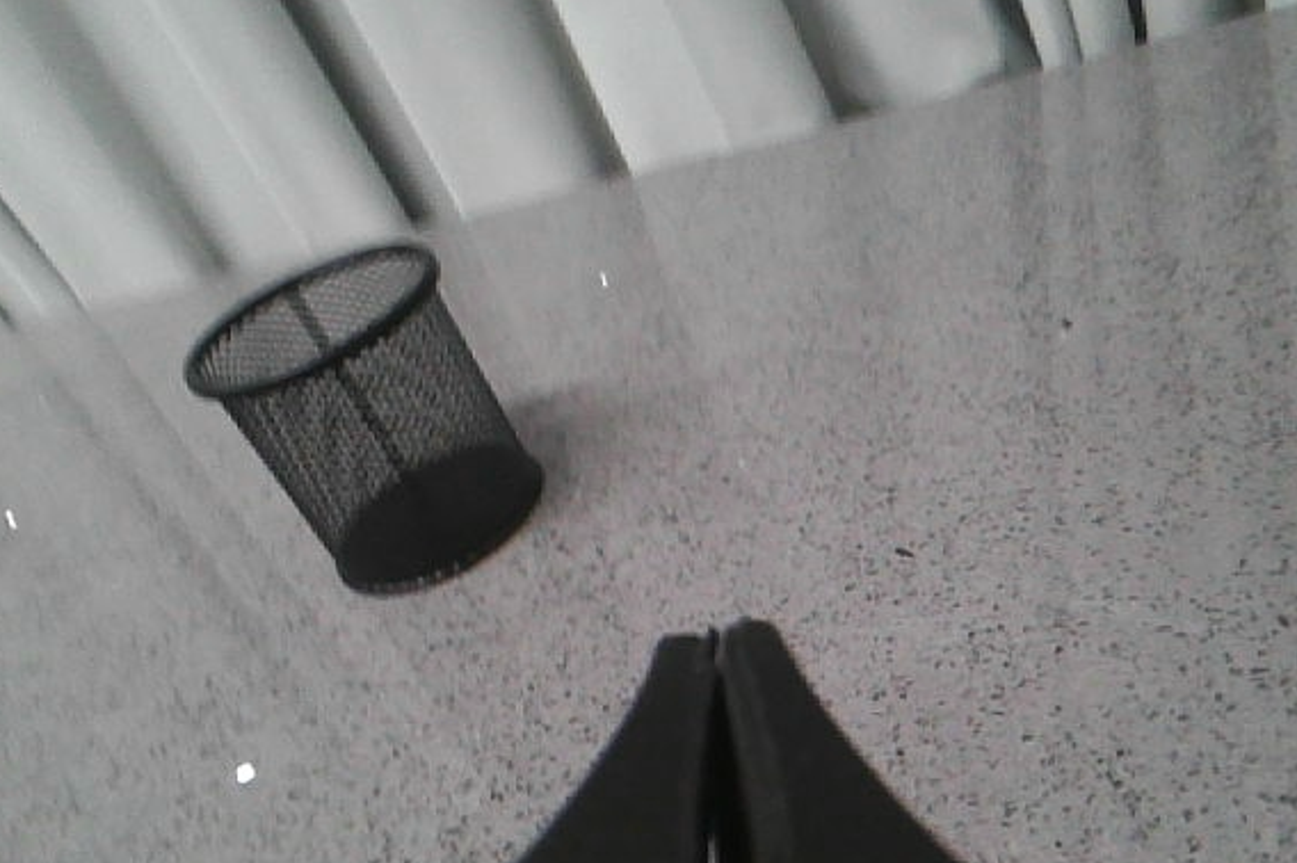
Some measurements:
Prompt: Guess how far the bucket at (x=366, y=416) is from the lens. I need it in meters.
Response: 0.356 meters

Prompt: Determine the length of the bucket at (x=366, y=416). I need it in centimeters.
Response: 12.4 centimeters

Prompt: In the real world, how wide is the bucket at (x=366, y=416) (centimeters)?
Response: 7.5 centimeters

